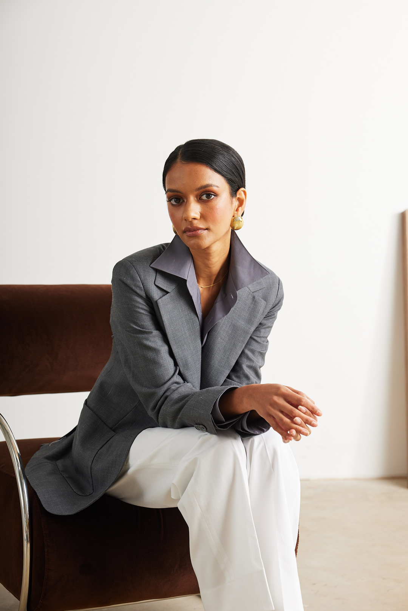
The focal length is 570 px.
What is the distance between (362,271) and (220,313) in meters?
1.97

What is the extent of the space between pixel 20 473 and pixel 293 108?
2.61 meters

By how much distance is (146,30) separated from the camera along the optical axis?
3.11 meters

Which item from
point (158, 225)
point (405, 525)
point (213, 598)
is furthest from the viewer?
point (158, 225)

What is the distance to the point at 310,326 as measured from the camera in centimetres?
332

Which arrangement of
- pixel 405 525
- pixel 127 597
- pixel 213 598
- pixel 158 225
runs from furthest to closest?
pixel 158 225 > pixel 405 525 > pixel 127 597 > pixel 213 598

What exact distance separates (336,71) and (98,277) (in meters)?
1.82

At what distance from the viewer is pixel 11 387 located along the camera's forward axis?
1973 mm

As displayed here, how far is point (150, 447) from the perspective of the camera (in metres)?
1.36

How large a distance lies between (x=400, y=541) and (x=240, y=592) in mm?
1580

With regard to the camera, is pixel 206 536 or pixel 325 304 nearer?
pixel 206 536

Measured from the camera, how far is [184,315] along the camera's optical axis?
1550mm

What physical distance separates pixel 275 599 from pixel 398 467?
2.49 m

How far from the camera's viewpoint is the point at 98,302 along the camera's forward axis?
210 cm

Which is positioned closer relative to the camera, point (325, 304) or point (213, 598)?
point (213, 598)

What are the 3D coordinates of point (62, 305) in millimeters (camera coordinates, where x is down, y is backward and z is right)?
(1, -2041, -505)

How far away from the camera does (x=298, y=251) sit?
3.28 m

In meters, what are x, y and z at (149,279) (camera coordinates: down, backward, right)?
(-0.07, -1.54, -0.15)

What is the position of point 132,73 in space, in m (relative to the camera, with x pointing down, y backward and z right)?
(-1.26, -3.10, -0.39)

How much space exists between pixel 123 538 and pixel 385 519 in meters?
1.75

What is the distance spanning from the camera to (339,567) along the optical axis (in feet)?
7.22

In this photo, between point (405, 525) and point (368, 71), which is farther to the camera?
point (368, 71)

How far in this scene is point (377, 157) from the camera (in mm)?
3359
